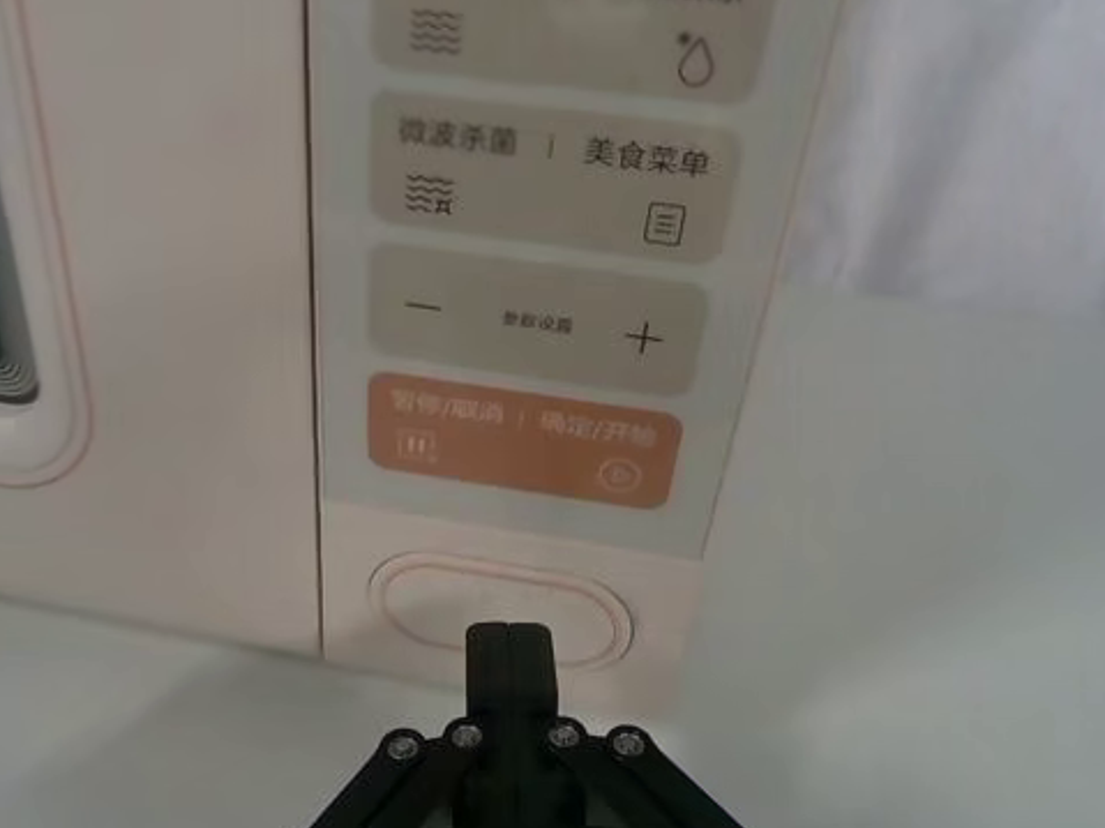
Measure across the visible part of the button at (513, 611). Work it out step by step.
Real size ≈ 5.7 cm
Endpoints: (369, 590), (631, 630)
Size in the image = √((631 - 369)² + (630 - 590)²) = 265 px
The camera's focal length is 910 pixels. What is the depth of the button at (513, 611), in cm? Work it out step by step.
Distance from the camera = focal length · real size / size in the image = 910 · 5.7 / 265 = 19.6 cm
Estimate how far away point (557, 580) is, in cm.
18.9
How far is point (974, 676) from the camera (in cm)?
24.1
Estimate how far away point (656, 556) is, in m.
0.18
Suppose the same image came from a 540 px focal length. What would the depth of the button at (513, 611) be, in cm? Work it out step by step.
Distance from the camera = focal length · real size / size in the image = 540 · 5.7 / 265 = 11.6 cm
